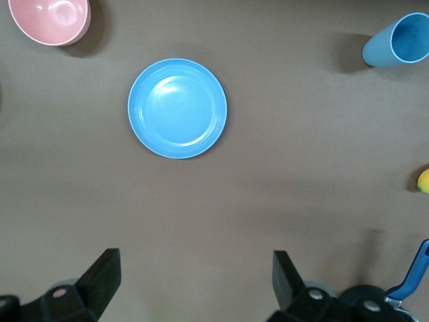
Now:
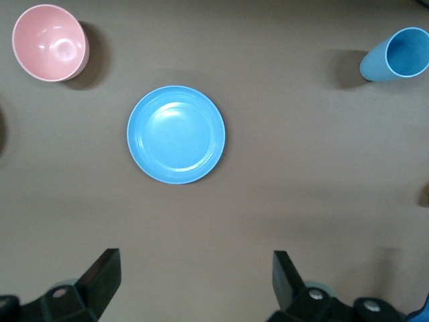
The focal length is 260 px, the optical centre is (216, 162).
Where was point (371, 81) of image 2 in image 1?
[372, 66]
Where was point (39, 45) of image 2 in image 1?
[37, 5]
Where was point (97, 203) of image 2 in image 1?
[94, 175]
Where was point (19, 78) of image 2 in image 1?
[14, 40]
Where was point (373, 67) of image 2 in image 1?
[376, 52]
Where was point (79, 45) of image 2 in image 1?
[80, 8]
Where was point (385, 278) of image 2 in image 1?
[369, 257]
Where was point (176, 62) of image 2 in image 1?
[181, 34]
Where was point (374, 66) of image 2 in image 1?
[377, 50]
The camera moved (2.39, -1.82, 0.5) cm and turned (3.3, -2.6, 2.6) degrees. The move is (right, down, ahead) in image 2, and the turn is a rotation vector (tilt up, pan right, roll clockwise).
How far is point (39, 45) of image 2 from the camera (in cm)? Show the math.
Same point in image 1: (37, 5)
Lens distortion: small
Without the rotation = (37, 5) rotated by (-3.3, 2.6, -2.6) degrees = (53, 36)
Shift in x = 53 - 39 = 14 px
Pixels from centre = 53 - 216 = -163 px
Depth = (focal length × move right - pixels from centre × move ahead) / shift = (260 × 2.39 - (-163) × 0.5) / 14 = (621.4 - (-81.5)) / 14 = 702.9 / 14 = 50.2 cm
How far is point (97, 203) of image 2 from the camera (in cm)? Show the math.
Same point in image 1: (94, 175)
Lens distortion: small
Without the rotation = (94, 175) rotated by (-3.3, 2.6, -2.6) degrees = (109, 195)
Shift in x = 109 - 97 = 12 px
Pixels from centre = 109 - 216 = -107 px
Depth = (focal length × move right - pixels from centre × move ahead) / shift = (260 × 2.39 - (-107) × 0.5) / 12 = (621.4 - (-53.5)) / 12 = 674.9 / 12 = 56.2 cm
